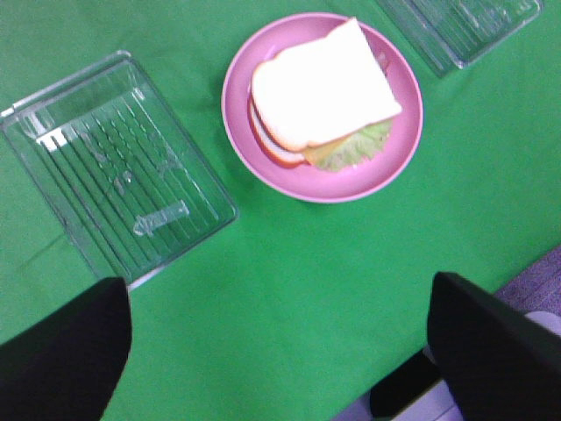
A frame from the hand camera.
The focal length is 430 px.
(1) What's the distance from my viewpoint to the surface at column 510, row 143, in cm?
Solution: 50.2
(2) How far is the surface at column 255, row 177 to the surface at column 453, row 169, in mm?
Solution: 222
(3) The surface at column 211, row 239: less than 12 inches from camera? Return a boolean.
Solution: False
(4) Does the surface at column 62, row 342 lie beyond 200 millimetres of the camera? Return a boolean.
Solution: False
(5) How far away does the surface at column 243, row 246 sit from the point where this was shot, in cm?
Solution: 43.7
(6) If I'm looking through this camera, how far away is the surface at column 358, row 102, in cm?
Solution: 42.4
